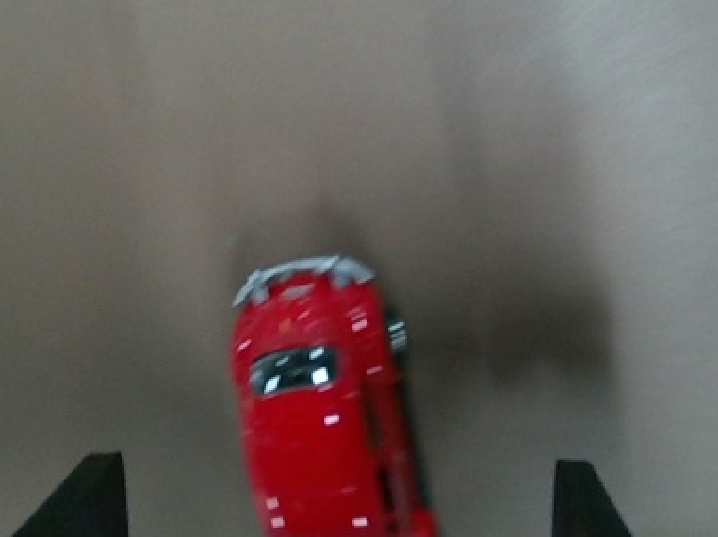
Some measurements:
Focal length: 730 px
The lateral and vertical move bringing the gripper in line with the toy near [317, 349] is 0.4 inches left and 0.8 inches up.
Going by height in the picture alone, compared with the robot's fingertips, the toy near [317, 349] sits higher.
